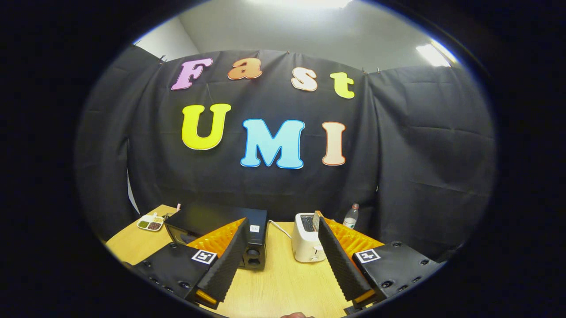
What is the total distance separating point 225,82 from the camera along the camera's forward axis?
2.313ft

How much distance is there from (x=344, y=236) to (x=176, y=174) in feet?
3.13

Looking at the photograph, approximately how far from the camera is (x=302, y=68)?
2.525 feet

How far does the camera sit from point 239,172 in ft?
2.50

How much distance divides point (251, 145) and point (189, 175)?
1.472ft

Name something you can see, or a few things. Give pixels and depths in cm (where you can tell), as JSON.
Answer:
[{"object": "white cord", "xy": [280, 228]}, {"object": "clear plastic bottle", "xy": [350, 216]}, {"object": "wooden table", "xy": [283, 278]}, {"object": "white pop-up toaster", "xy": [306, 237], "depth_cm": 39.2}, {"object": "black toaster oven", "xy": [212, 225], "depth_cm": 32.9}]

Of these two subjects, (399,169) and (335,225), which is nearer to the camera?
(335,225)

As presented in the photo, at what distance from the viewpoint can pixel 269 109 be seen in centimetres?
76.3

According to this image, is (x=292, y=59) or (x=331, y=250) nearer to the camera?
(x=331, y=250)

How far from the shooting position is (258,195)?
0.79m

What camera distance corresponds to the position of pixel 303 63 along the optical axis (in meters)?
0.77

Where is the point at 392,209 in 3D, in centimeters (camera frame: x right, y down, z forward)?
(62.0, 32.8, 61.4)

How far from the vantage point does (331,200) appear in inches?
34.01

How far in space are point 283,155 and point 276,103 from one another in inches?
13.94

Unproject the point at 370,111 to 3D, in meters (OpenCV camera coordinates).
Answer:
(0.586, -0.397, 0.819)

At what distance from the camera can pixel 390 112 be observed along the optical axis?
694mm

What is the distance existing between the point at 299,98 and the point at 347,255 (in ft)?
2.89

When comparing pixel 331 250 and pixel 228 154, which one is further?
pixel 228 154
